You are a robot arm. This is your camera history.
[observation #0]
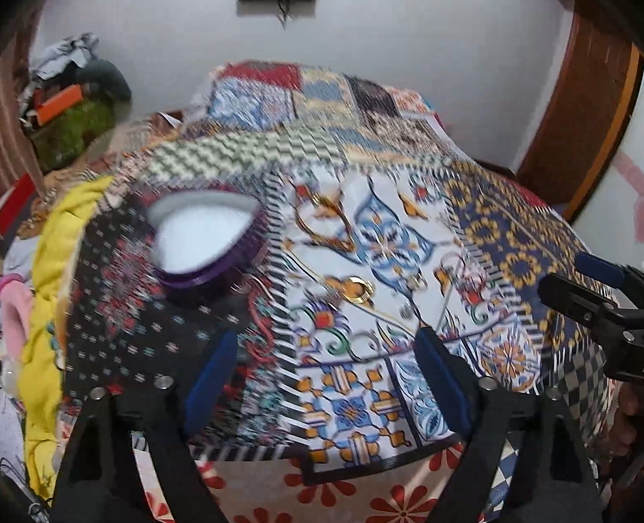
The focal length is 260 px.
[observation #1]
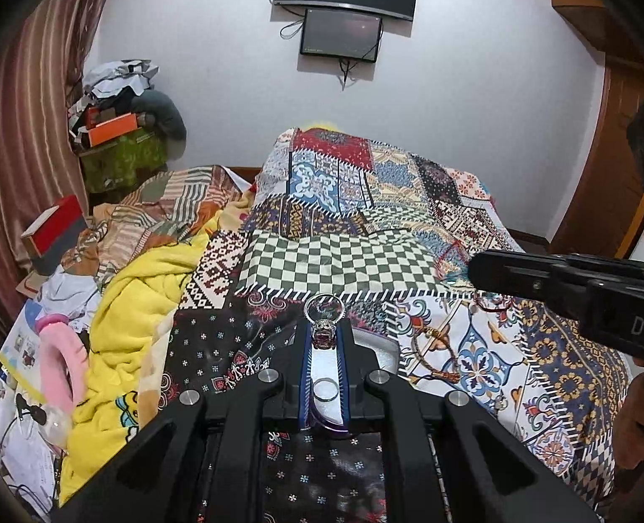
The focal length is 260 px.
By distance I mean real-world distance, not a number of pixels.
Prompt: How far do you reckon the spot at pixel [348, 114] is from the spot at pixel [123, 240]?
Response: 50.3 in.

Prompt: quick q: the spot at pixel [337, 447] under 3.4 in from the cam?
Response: No.

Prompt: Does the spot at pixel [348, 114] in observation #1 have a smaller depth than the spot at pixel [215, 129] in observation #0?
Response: No.

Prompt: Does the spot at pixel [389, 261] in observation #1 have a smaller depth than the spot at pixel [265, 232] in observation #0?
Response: No.

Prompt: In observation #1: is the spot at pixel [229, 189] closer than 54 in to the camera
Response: Yes.

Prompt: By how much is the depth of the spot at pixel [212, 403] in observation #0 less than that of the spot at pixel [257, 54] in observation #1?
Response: 38.1 in.

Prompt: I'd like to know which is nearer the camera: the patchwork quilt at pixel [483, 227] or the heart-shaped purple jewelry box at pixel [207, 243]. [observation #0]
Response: The heart-shaped purple jewelry box.

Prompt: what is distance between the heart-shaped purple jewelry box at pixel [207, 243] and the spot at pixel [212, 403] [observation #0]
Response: 5.0 in.

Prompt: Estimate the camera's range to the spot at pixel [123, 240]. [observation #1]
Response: 21.4 in.

